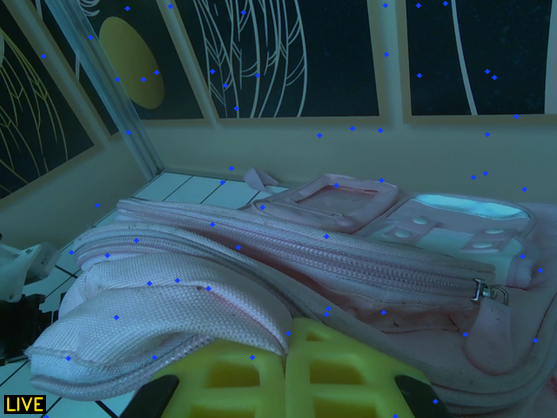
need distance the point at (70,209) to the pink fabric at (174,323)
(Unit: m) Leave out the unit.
0.769
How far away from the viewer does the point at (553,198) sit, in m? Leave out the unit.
0.407
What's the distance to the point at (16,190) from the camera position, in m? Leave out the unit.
0.642
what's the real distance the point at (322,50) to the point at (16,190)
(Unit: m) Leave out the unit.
0.609
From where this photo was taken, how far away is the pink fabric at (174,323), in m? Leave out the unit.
0.074
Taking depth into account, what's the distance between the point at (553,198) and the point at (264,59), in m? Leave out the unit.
0.422
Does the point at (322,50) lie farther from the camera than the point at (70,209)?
no
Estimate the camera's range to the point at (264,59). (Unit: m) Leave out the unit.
0.511
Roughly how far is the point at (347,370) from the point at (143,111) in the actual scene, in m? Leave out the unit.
0.803
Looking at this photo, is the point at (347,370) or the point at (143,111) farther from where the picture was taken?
point at (143,111)
